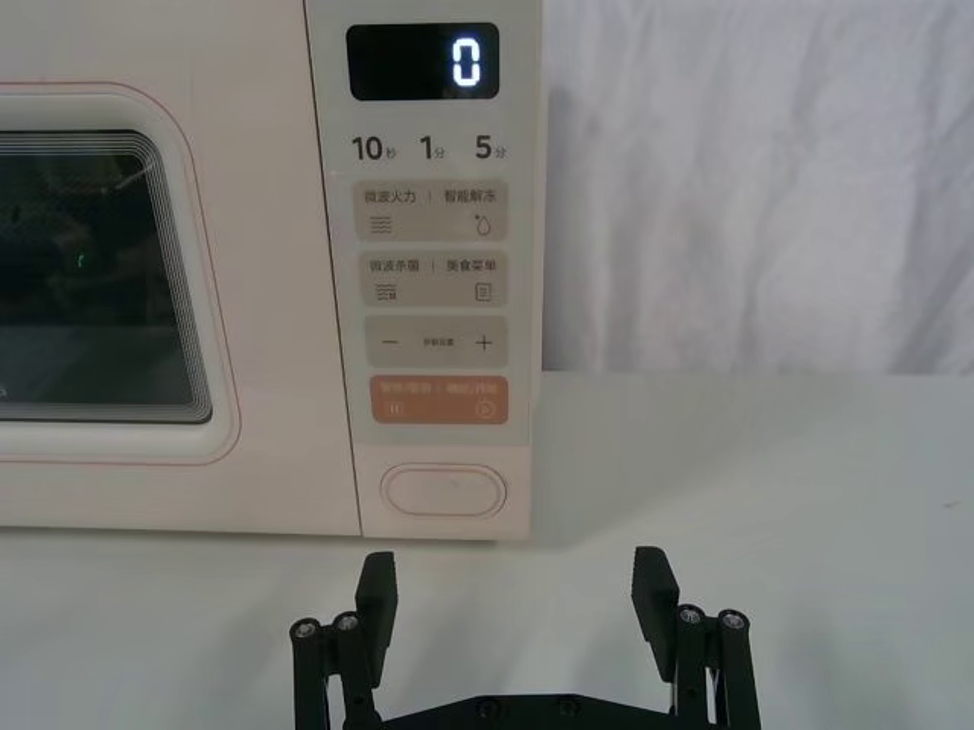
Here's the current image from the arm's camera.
1. What's the real length of the button, longest dimension?
[A] 0.058 m
[B] 0.092 m
A
2. The orange key, length end to end?
[A] 0.033 m
[B] 0.058 m
B
